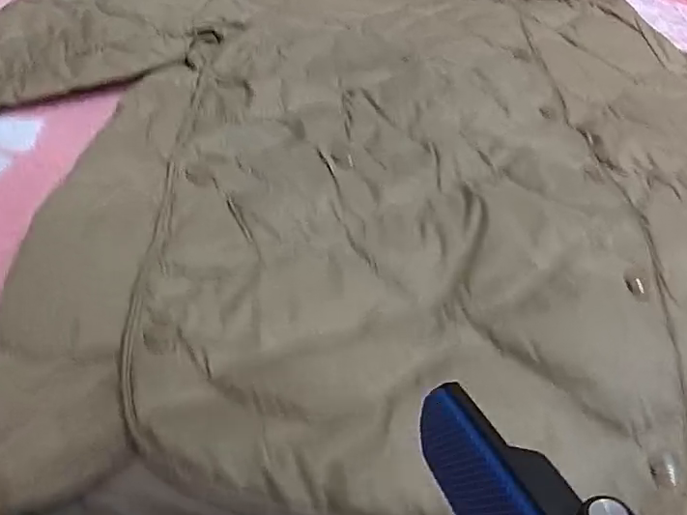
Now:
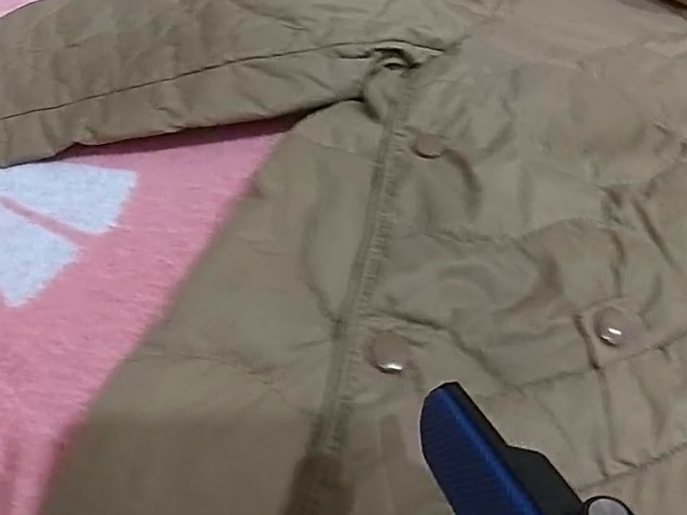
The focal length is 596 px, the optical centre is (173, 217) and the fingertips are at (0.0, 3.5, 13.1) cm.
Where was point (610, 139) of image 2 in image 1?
[356, 63]
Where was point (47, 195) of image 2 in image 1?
out of view
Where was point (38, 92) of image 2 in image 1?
out of view
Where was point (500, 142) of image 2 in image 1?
[273, 71]
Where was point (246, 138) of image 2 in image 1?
[114, 93]
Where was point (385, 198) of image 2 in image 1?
[195, 105]
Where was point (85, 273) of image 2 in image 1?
[18, 171]
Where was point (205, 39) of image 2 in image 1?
[84, 35]
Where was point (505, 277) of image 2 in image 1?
[269, 136]
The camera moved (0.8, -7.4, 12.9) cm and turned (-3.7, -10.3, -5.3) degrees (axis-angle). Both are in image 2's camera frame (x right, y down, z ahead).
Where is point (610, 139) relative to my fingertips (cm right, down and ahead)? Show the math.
In image 1: (356, 63)
Lens distortion: too large to triangulate
Depth by eye ≈ 19.2 cm
Right of the camera ≈ 17.7 cm
Down from the camera ≈ -3.1 cm
Offset = (right, down, depth) - fingertips = (17.7, -3.1, 19.2) - (0.0, 3.5, 13.1) = (17.7, -6.6, 6.1) cm
If I closed now, would that point be between the fingertips? no
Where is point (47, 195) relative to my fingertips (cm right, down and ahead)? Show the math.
In image 1: out of view, so can't triangulate
Depth by eye ≈ 24.3 cm
Right of the camera = (x - centre x) * depth / focal length = (47 - 173) * 24.3 / 596 = -5.1 cm
Down from the camera = (y - centre y) * depth / focal length = (195 - 217) * 24.3 / 596 = -0.9 cm
Offset = (right, down, depth) - fingertips = (-5.1, -0.9, 24.3) - (0.0, 3.5, 13.1) = (-5.1, -4.4, 11.2) cm
If I closed now, would that point be between the fingertips? no
